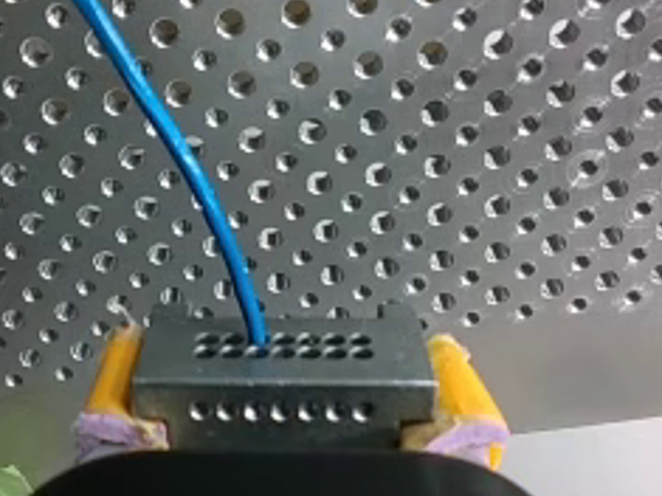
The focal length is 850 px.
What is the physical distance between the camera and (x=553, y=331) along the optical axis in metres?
0.333

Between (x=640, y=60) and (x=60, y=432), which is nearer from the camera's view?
(x=640, y=60)

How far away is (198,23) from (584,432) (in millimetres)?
261

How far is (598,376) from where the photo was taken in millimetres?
348

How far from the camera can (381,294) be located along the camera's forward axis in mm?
316

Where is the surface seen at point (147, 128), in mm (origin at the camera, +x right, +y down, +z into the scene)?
(-59, -38, 268)

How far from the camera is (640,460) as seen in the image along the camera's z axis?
1.364 feet

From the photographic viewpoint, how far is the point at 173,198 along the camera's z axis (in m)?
0.284

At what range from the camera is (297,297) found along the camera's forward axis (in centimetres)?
31.2

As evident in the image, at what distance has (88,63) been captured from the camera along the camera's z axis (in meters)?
0.254

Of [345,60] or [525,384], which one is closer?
[345,60]

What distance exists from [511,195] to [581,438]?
155 millimetres

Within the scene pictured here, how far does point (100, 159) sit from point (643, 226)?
0.191 meters

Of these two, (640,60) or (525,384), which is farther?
(525,384)

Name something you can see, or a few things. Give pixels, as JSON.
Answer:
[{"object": "blue cable", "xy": [139, 97]}, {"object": "dark grey connector block", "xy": [280, 362]}]

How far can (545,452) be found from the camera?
40.5 centimetres

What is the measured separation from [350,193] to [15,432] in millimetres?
176

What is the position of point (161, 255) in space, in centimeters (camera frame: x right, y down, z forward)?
(-6.1, 0.3, 30.2)
